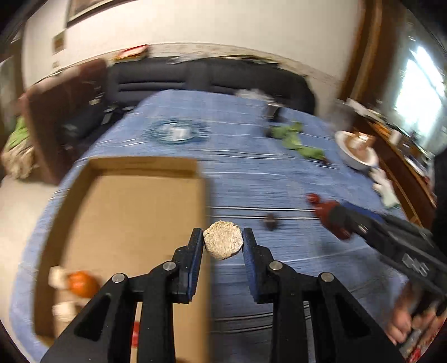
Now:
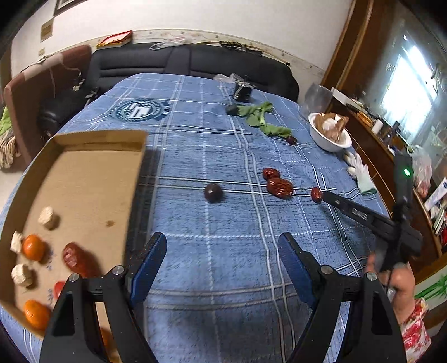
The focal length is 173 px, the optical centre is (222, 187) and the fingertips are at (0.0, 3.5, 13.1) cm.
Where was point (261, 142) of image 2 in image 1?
[301, 166]
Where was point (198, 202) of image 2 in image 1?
[257, 230]
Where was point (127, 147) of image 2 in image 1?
[176, 174]
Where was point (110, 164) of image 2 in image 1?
[161, 192]
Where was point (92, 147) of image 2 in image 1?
[136, 172]
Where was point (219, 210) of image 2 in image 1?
[276, 237]
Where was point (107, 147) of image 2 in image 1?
[153, 173]
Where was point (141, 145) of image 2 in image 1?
[193, 173]
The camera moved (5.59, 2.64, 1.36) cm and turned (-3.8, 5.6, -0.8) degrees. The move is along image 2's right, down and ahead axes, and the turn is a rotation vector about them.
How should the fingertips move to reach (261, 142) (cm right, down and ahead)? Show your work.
Same point in image 1: (301, 166)
Lens distortion: too large to triangulate
Depth by eye ≈ 33.8 cm
Right of the camera ≈ 8.0 cm
Down from the camera ≈ -9.4 cm
From the fingertips = (right, down, depth) − fingertips = (8.0, -9.4, 33.8) − (0.0, 3.5, 13.1) = (8.0, -12.9, 20.7) cm
Between the fingers? no
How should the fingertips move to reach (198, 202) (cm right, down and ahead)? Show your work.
Same point in image 1: (257, 230)
Lens distortion: small
Without the rotation = (257, 230) rotated by (3.8, -5.6, 0.8) degrees = (239, 218)
Parallax in x = 239 − 198 = 41 px
Pixels from centre = 239 − 222 = 17 px
Depth = (focal length × move right − pixels from centre × move ahead) / parallax = (173 × 5.59 − 17 × 1.36) / 41 = (967.07 − 23.12) / 41 = 943.95 / 41 = 23.0 cm
Right of the camera = (x − centre x) × depth / focal length = (198 − 222) × 23.0 / 173 = -3.2 cm
Down from the camera = (y − centre y) × depth / focal length = (202 − 187) × 23.0 / 173 = 2.0 cm
From the fingertips = (right, down, depth) − fingertips = (-3.2, 2.0, 23.0) − (0.0, 3.5, 13.1) = (-3.2, -1.5, 9.9) cm
Between the fingers? no
